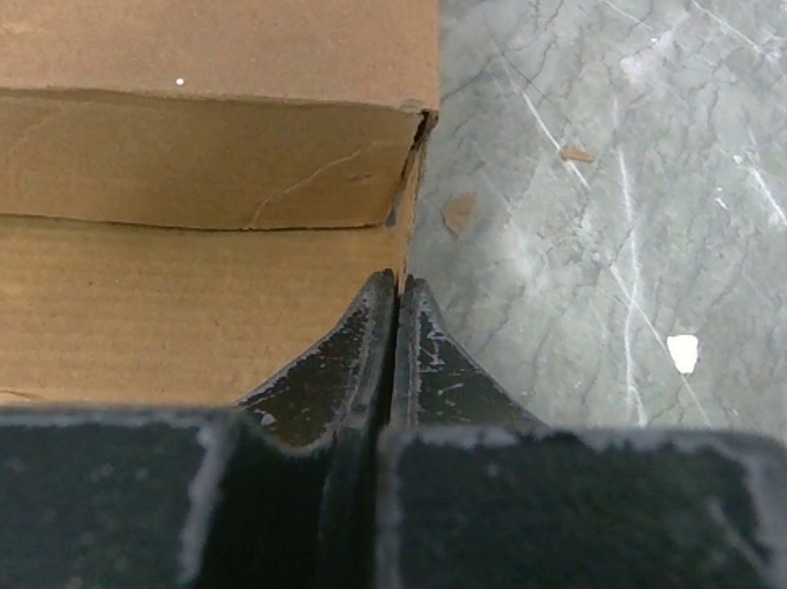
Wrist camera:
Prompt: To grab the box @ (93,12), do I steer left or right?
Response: left

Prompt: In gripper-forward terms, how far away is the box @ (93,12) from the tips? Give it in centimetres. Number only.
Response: 2.4

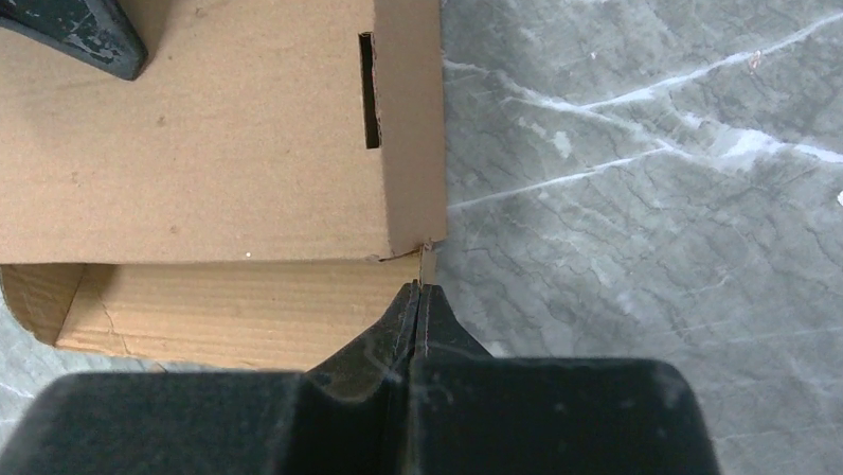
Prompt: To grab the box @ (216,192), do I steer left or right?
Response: left

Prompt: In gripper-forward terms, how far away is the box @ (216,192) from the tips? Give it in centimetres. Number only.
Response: 2.0

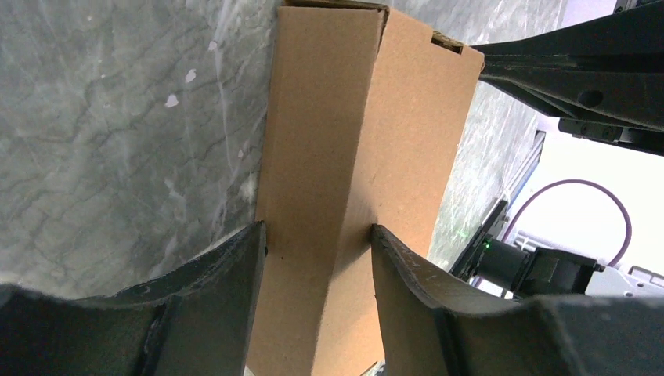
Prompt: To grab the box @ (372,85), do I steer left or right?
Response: right

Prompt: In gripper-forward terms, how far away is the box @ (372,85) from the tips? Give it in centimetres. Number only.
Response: 0.9

